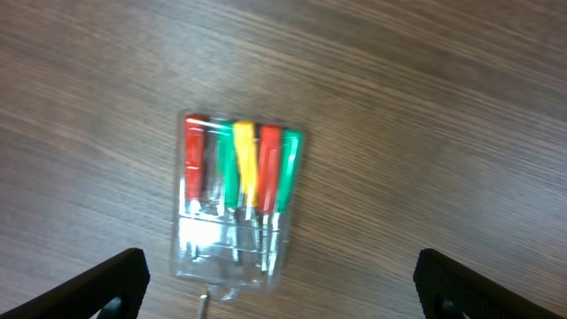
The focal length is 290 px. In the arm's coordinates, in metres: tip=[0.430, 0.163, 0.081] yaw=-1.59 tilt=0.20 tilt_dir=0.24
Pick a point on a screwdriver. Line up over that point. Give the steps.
Screwdriver: at (270, 132)
Going straight down, the gripper lands at: (289, 182)
Error right in the picture ≈ -0.012 m
Error up in the picture ≈ 0.031 m
Picture right, in the arm's axes = (cos(yaw), sin(yaw)) = (cos(-1.59), sin(-1.59)) = (-0.019, -1.000)
Picture up, in the arm's axes = (-sin(yaw), cos(yaw)) = (1.000, -0.019)
Move = error right · picture right + error up · picture up = -0.012 · (-0.019, -1.000) + 0.031 · (1.000, -0.019) = (0.031, 0.011) m
Goal = tip + move = (0.430, 0.163) + (0.031, 0.011) = (0.461, 0.174) m
Length of the move = √(0.031² + 0.011²) = 0.033 m
Lined up before moving (within 0.02 m)? 0.033 ≥ 0.02, so no
